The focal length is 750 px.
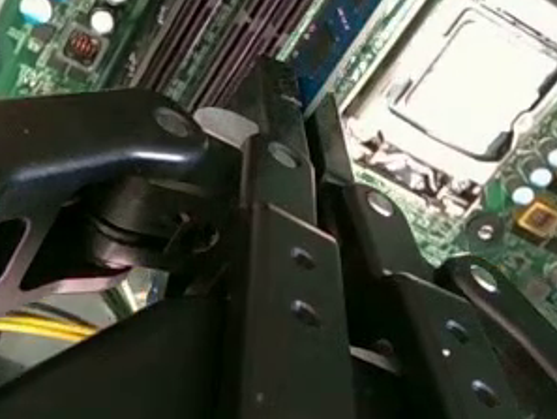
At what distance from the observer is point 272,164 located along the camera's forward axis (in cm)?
12.6

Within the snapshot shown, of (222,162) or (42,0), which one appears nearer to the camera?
(222,162)

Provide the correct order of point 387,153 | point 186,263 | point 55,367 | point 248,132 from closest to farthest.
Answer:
point 55,367, point 186,263, point 248,132, point 387,153

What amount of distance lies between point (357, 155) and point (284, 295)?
5.04 inches

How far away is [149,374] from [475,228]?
0.566 ft

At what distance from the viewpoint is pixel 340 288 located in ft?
0.317

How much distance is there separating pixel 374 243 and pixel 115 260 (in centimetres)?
4.0

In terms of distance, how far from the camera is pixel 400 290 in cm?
10.4

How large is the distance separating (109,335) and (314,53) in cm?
10.4

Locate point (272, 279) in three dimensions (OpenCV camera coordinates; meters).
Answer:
(-0.001, 0.008, 0.091)

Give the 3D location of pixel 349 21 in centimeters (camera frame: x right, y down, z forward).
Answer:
(1.5, -4.1, 16.1)

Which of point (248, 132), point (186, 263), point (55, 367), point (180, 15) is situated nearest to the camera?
point (55, 367)

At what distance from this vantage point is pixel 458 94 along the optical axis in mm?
201

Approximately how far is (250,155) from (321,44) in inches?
2.07

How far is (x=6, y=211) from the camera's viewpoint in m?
0.088

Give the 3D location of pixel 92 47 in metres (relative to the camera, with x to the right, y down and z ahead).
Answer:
(-0.047, -0.041, 0.185)

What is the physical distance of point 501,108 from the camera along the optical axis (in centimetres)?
20.5

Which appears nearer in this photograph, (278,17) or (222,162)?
(222,162)

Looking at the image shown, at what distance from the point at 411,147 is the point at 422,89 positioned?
0.018 m

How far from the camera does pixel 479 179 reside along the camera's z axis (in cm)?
21.6

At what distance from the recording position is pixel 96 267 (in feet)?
0.363

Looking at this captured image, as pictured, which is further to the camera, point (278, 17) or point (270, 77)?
point (278, 17)

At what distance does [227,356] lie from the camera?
80mm
